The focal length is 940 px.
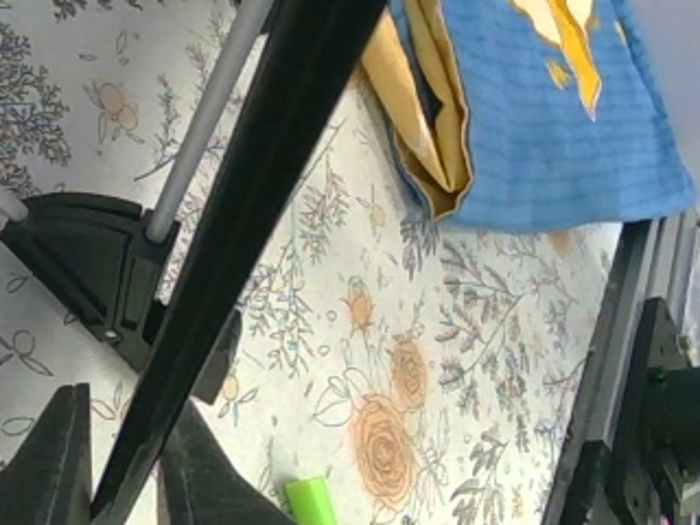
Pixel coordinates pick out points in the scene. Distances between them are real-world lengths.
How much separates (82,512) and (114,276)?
0.137 m

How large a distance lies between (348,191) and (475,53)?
0.116m

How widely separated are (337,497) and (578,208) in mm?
319

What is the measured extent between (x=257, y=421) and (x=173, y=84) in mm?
111

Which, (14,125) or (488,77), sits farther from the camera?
(488,77)

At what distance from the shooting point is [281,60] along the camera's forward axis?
0.066m

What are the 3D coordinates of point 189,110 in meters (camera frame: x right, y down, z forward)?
(-0.053, -0.049, 0.304)

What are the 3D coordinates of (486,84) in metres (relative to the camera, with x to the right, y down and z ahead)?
(0.059, -0.082, 0.458)

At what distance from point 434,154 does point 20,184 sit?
212 millimetres

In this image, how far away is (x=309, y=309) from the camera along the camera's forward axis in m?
0.334

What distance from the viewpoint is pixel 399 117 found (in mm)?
409

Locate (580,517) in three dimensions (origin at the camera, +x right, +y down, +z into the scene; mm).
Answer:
(106, 122, 477)

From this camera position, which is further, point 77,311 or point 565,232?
point 565,232

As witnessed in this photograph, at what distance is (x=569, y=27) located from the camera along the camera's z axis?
67.8cm

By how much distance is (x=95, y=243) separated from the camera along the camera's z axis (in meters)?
0.239

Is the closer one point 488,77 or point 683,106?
point 488,77

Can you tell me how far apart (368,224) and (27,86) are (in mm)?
173

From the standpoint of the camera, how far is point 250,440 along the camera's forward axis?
0.288 metres

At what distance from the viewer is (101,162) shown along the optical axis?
0.262m

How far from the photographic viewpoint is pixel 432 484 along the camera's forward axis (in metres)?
0.377

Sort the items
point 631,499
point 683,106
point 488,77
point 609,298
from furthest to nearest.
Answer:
point 683,106 → point 609,298 → point 631,499 → point 488,77

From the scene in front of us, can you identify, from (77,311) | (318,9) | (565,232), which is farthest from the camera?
(565,232)

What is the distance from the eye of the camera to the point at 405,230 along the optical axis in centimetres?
41.4
